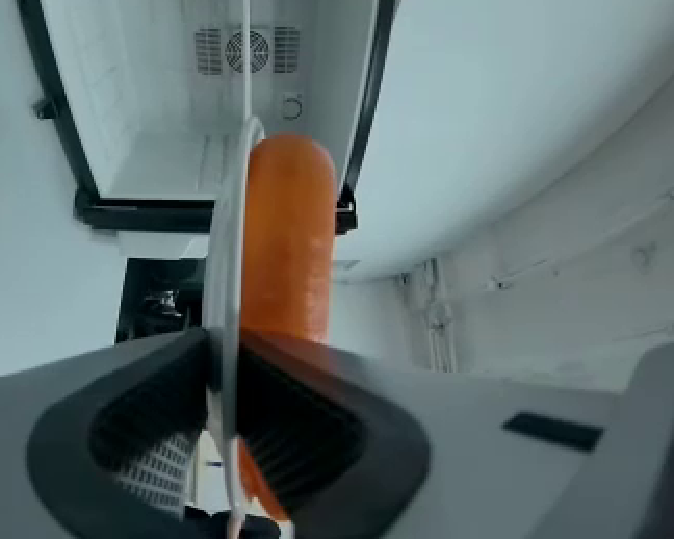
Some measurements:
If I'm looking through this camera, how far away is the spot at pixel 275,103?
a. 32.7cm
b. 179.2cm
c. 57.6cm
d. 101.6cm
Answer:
c. 57.6cm
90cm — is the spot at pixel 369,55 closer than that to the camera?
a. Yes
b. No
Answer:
a. Yes
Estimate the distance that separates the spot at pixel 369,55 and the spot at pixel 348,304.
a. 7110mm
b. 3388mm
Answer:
b. 3388mm
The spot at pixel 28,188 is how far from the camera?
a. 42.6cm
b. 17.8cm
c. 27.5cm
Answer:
c. 27.5cm
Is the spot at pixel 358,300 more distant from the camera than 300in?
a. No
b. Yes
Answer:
a. No
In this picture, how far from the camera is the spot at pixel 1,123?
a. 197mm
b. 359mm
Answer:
a. 197mm
